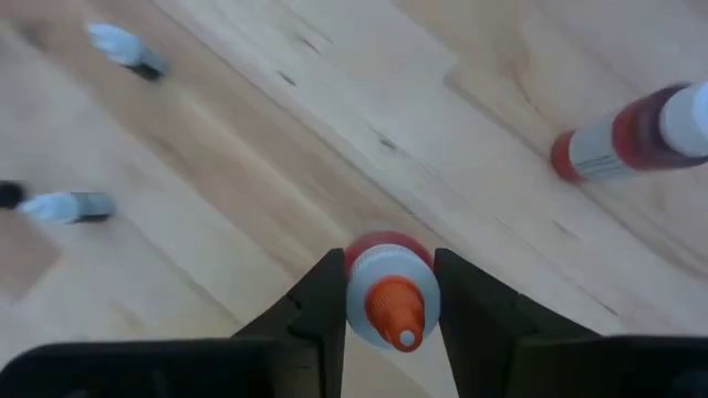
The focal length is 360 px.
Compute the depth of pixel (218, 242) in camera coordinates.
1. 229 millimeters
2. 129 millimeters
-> 1
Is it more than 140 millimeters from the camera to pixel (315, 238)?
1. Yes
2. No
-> 1
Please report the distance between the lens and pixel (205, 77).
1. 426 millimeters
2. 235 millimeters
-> 2
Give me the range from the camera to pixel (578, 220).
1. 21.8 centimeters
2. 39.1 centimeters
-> 1
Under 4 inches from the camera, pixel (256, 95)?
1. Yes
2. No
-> 2
